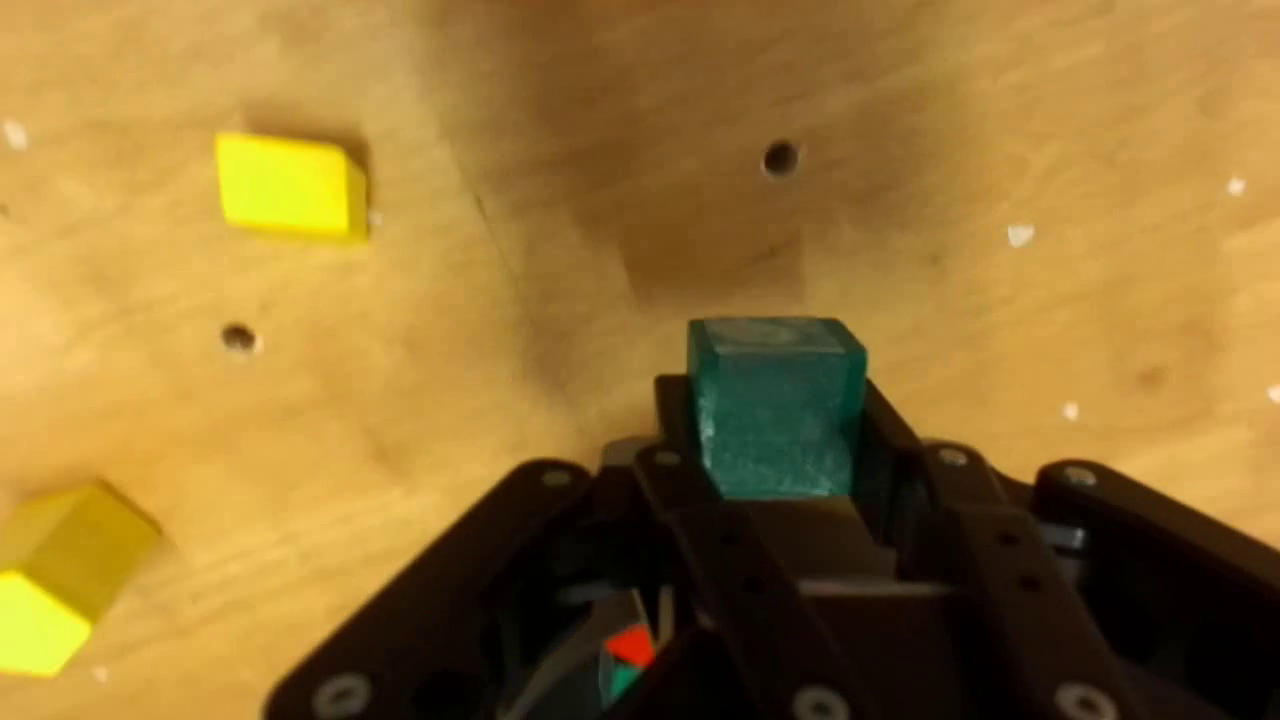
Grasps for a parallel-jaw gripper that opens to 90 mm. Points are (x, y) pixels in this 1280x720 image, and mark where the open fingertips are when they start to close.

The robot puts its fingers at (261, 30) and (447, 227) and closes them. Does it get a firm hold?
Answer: No

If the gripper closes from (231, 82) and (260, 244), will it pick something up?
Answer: Yes

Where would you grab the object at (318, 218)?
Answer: [[206, 84], [396, 268]]

